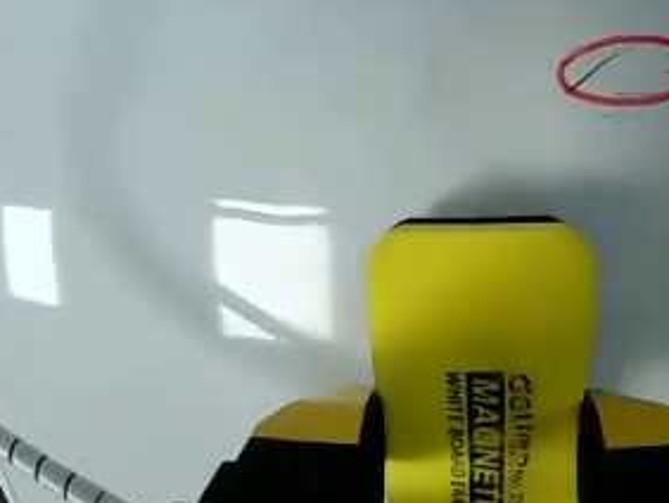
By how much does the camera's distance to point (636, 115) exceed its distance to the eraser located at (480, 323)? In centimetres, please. 2.7
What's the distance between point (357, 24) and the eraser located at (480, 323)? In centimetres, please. 9.8
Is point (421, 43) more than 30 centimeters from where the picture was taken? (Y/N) N
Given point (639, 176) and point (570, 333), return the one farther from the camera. point (639, 176)
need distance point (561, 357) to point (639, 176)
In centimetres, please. 6.9
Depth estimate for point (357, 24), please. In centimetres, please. 14.0
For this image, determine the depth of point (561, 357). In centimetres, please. 8.8
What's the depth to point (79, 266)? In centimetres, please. 19.2
